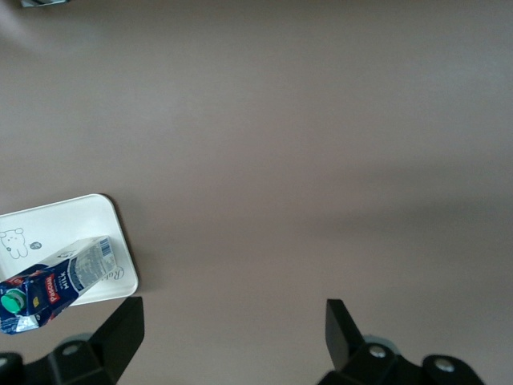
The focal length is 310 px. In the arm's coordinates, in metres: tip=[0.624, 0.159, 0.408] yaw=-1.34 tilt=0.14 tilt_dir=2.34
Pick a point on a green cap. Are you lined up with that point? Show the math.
Green cap: at (13, 300)
Where the gripper would land: (276, 185)
Gap right in the image ≈ -0.363 m
Gap up in the image ≈ -0.137 m
Image right, in the arm's axes = (cos(yaw), sin(yaw)) = (cos(-1.34), sin(-1.34)) = (0.229, -0.973)
Image up, in the arm's axes = (-sin(yaw), cos(yaw)) = (0.973, 0.229)
Move = gap right · image right + gap up · image up = -0.363 · (0.229, -0.973) + (-0.137) · (0.973, 0.229) = (-0.216, 0.322) m
Target = tip + move = (0.624, 0.159) + (-0.216, 0.322) = (0.408, 0.481) m
Length of the move = √((-0.216)² + 0.322²) = 0.388 m
Lined up (within 0.02 m)? 0.388 ≥ 0.02, so no
